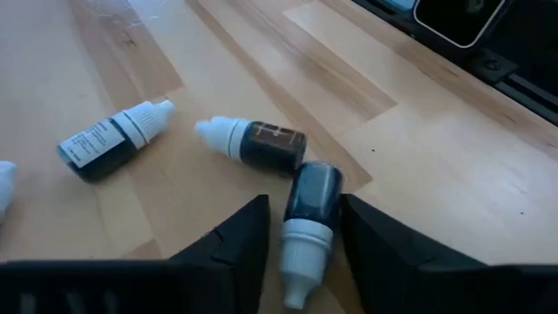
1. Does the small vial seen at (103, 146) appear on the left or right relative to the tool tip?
left
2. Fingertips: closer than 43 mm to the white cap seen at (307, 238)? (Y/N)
Y
